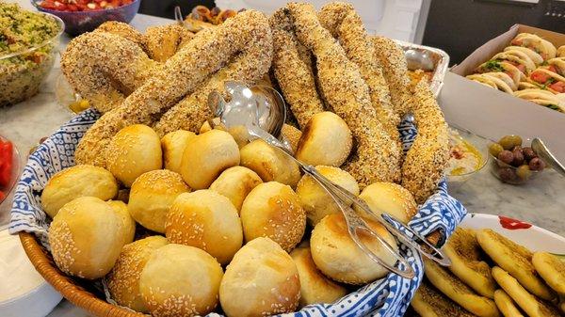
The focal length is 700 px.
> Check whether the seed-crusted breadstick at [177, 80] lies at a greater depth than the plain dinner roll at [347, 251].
Yes.
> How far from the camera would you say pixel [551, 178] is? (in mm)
892 millimeters or so.
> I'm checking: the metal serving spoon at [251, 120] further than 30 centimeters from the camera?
Yes.
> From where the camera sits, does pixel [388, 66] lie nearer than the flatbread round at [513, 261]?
No.
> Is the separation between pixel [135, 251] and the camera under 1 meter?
Yes.
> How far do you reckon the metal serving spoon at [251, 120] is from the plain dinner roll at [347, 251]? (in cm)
Estimated: 19.6 centimeters.
